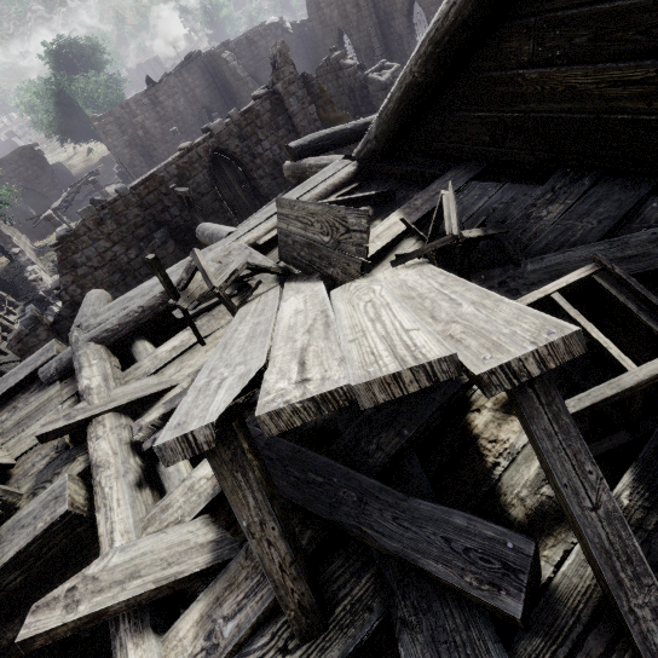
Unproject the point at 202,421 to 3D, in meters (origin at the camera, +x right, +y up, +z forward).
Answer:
(-0.43, -0.31, 1.36)

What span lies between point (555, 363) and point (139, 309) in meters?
4.69

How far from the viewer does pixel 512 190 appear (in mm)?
3429

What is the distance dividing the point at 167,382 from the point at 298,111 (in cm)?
1671

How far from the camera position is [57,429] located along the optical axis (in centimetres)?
347

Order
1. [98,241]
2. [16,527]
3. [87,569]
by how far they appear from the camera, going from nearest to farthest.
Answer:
1. [87,569]
2. [16,527]
3. [98,241]

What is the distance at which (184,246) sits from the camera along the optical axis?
16.6m

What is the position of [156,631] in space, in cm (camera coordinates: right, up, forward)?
(-89, -157, 214)

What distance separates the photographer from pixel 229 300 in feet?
11.0

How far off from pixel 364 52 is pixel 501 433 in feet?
122

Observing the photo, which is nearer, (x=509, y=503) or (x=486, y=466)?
(x=509, y=503)

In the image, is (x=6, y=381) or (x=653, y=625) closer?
(x=653, y=625)

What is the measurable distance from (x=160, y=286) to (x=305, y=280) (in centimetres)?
238

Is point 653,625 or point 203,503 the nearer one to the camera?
point 653,625

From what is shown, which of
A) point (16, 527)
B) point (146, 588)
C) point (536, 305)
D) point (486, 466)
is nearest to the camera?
point (536, 305)

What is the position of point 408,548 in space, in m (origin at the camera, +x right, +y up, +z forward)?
(0.33, -0.89, 1.60)

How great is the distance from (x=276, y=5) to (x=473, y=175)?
98.1 meters

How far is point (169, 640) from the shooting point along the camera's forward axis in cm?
208

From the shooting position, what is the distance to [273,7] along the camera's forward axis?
253 ft

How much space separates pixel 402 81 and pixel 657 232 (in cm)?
285

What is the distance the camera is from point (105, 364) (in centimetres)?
433

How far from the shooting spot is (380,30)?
2803cm

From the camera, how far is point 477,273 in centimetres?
262
